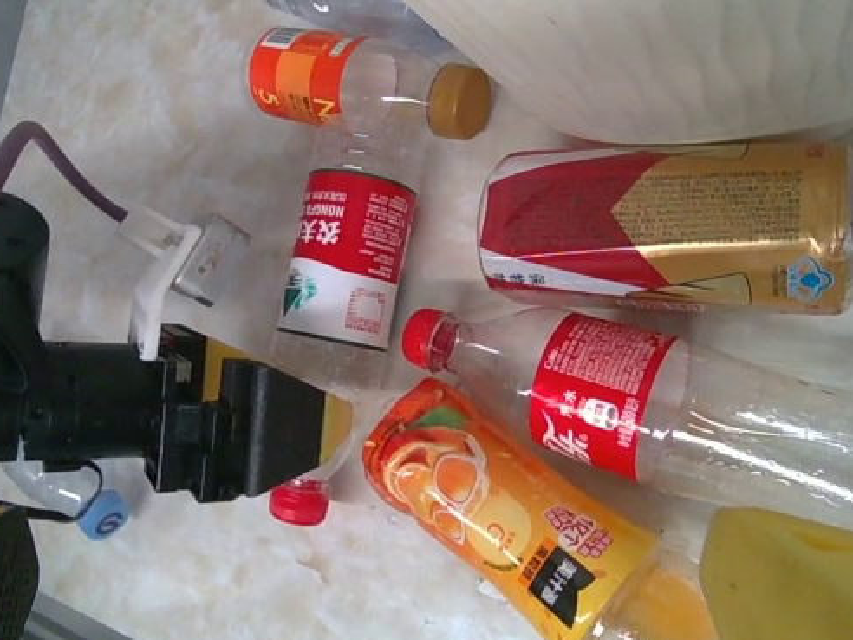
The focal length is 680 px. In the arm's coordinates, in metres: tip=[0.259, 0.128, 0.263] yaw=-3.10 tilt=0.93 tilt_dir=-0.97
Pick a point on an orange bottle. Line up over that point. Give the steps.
Orange bottle: at (503, 512)
Where the gripper would land: (707, 508)
Offset right in the picture ≈ -0.067 m
Offset up in the picture ≈ 0.000 m
Picture right, in the arm's axes = (cos(yaw), sin(yaw)) = (cos(-3.10), sin(-3.10)) = (-0.999, -0.042)
Picture up, in the arm's axes = (-sin(yaw), cos(yaw)) = (0.042, -0.999)
Move = offset right * picture right + offset up * picture up = -0.067 * (-0.999, -0.042) + 0.000 * (0.042, -0.999) = (0.067, 0.003) m
Target = tip + move = (0.259, 0.128) + (0.067, 0.003) = (0.326, 0.131) m
Distance to move = sqrt(0.067^2 + 0.003^2) = 0.067 m
Lined up before moving (within 0.02 m)? 0.067 >= 0.02, so no
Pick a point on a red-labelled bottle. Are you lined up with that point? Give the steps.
Red-labelled bottle: at (625, 399)
Where the gripper would land: (707, 508)
Offset right in the picture ≈ -0.012 m
Offset up in the picture ≈ 0.041 m
Picture right, in the arm's axes = (cos(yaw), sin(yaw)) = (cos(-3.10), sin(-3.10)) = (-0.999, -0.042)
Picture up, in the arm's axes = (-sin(yaw), cos(yaw)) = (0.042, -0.999)
Move = offset right * picture right + offset up * picture up = -0.012 * (-0.999, -0.042) + 0.041 * (0.042, -0.999) = (0.014, -0.040) m
Target = tip + move = (0.259, 0.128) + (0.014, -0.040) = (0.273, 0.088) m
Distance to move = sqrt(0.014^2 + (-0.040)^2) = 0.042 m
Lined up (within 0.02 m)? 0.042 >= 0.02, so no
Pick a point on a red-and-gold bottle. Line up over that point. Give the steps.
Red-and-gold bottle: at (668, 226)
Where the gripper would land: (707, 508)
Offset right in the picture ≈ 0.012 m (measured parallel to the ground, though from here the point appears left of the landing spot)
Offset up in the picture ≈ 0.105 m
Picture right, in the arm's axes = (cos(yaw), sin(yaw)) = (cos(-3.10), sin(-3.10)) = (-0.999, -0.042)
Picture up, in the arm's axes = (-sin(yaw), cos(yaw)) = (0.042, -0.999)
Move = offset right * picture right + offset up * picture up = 0.012 * (-0.999, -0.042) + 0.105 * (0.042, -0.999) = (-0.008, -0.105) m
Target = tip + move = (0.259, 0.128) + (-0.008, -0.105) = (0.251, 0.023) m
Distance to move = sqrt((-0.008)^2 + (-0.105)^2) = 0.105 m
Lined up before moving (within 0.02 m)? 0.105 >= 0.02, so no
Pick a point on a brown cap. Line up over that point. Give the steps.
Brown cap: at (462, 103)
Where the gripper would land: (707, 508)
Offset right in the picture ≈ -0.084 m
Offset up in the picture ≈ 0.206 m
Picture right, in the arm's axes = (cos(yaw), sin(yaw)) = (cos(-3.10), sin(-3.10)) = (-0.999, -0.042)
Picture up, in the arm's axes = (-sin(yaw), cos(yaw)) = (0.042, -0.999)
Move = offset right * picture right + offset up * picture up = -0.084 * (-0.999, -0.042) + 0.206 * (0.042, -0.999) = (0.093, -0.202) m
Target = tip + move = (0.259, 0.128) + (0.093, -0.202) = (0.352, -0.074) m
Distance to move = sqrt(0.093^2 + (-0.202)^2) = 0.222 m
Lined up before moving (within 0.02 m)? 0.222 >= 0.02, so no
